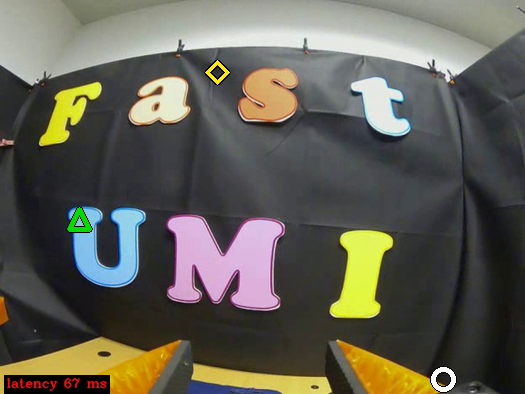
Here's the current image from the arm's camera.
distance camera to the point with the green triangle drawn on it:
87.6 centimeters
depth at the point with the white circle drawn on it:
57.3 centimeters
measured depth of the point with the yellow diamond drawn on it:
95.6 centimeters
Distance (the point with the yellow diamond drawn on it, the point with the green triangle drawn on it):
83.5 centimeters
